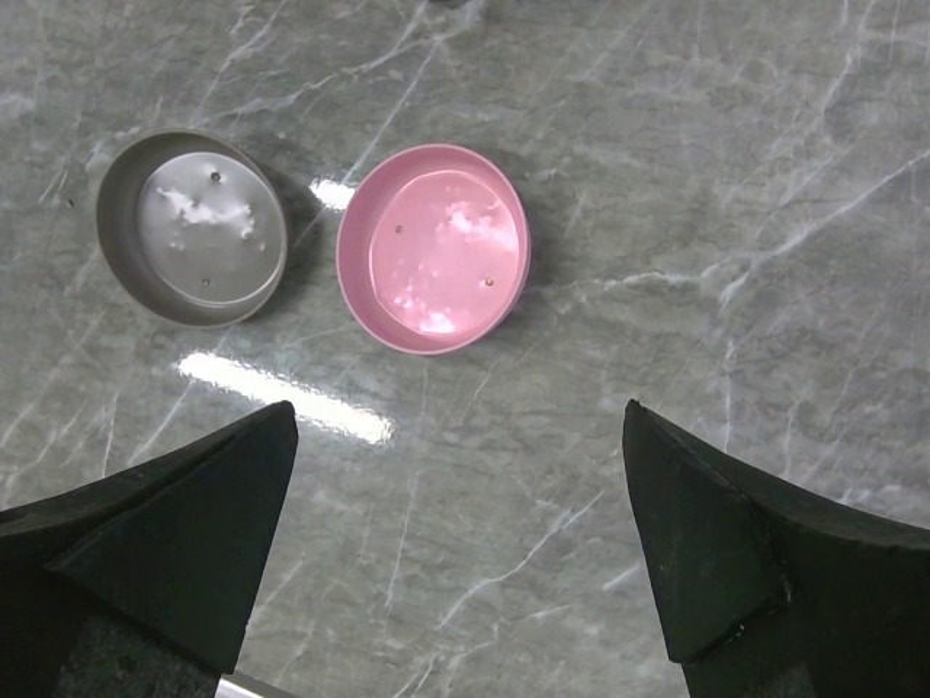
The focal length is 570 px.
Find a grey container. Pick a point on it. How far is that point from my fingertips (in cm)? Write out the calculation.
Where the fingertips would meet: at (455, 416), depth ~ 14.9 cm
Grey container: at (192, 221), depth ~ 34.4 cm
Forward = object depth - fingertip depth = 34.4 - 14.9 = 19.5 cm
Right of the fingertips ~ -16.7 cm
Down from the fingertips ~ -9.4 cm
Distance = sqrt(forward**2 + right**2 + down**2) = sqrt(19.5**2 + (-16.7)**2 + (-9.4)**2) = 27.3 cm
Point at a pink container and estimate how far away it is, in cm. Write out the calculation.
Pixel: (433, 231)
Opposite edges: (360, 322), (505, 177)
Apparent span = sqrt((505 - 360)**2 + (322 - 177)**2) = 205 px
Actual span ~ 11.2 cm
Distance from the camera = focal length * actual span / apparent span = 570 * 11.2 / 205 = 31.1 cm
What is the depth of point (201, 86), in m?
0.354
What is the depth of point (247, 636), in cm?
36.6
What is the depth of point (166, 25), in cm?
35.5
